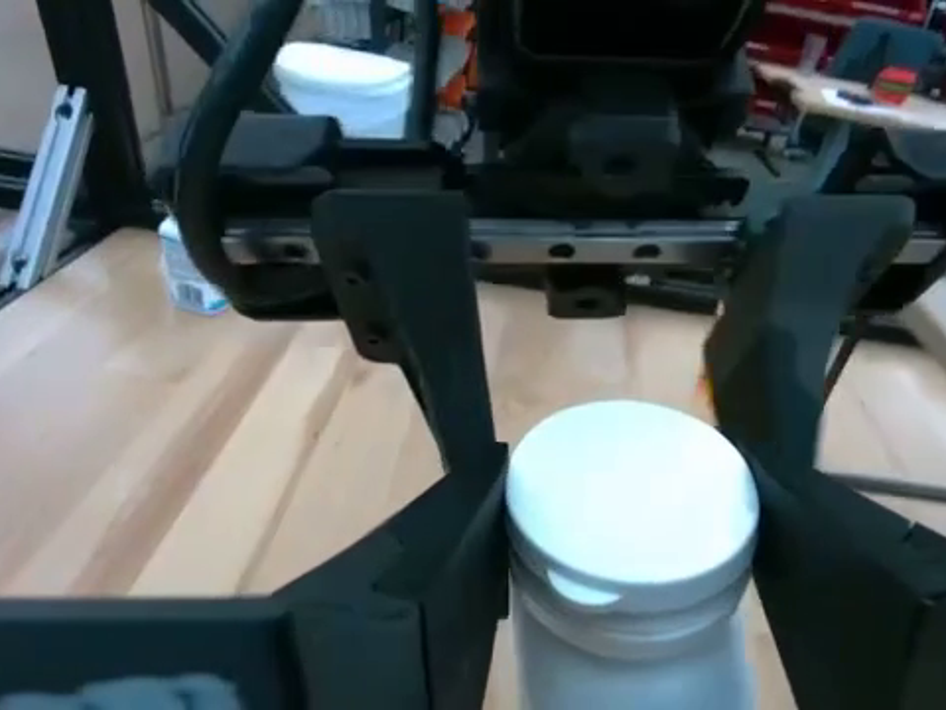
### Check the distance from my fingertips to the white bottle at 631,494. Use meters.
0.015 meters.

